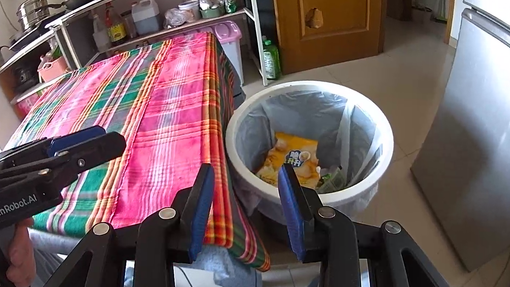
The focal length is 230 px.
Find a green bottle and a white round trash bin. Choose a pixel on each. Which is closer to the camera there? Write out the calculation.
Green bottle: at (271, 52), depth ≈ 120.0 cm
White round trash bin: at (350, 128), depth ≈ 36.7 cm
Comparison: 36.7 < 120.0
Closer to the camera: white round trash bin
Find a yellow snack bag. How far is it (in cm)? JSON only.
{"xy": [297, 151], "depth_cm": 39.9}
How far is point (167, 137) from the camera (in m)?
0.271
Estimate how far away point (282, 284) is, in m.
0.486
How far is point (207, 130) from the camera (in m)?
0.270
